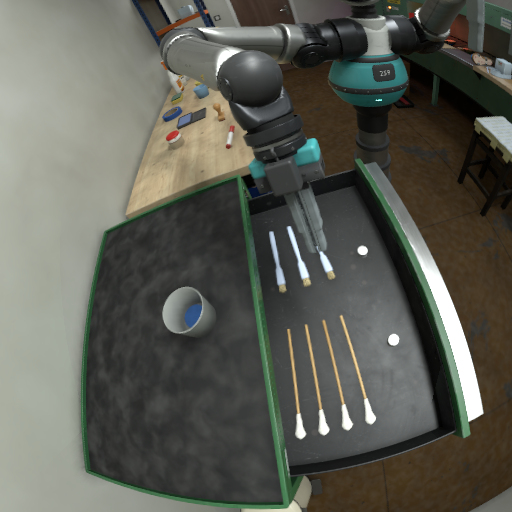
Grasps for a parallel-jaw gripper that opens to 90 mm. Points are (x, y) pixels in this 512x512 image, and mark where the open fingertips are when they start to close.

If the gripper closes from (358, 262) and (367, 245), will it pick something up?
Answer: Yes

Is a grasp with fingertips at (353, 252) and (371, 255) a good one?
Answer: Yes

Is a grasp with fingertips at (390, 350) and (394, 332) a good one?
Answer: Yes

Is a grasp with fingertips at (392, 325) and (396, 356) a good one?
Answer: Yes

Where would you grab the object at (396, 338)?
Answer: [[385, 332], [398, 349]]

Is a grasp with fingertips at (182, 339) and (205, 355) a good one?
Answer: No

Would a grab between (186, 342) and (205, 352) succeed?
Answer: No

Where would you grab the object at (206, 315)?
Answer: [[196, 343], [214, 299]]

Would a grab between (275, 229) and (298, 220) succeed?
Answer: No

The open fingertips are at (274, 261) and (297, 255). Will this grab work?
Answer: No

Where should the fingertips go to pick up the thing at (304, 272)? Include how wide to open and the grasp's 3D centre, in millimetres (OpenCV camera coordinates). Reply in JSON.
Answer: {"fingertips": [[285, 253], [307, 247]], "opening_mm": 55, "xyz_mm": [93, -13, 569]}

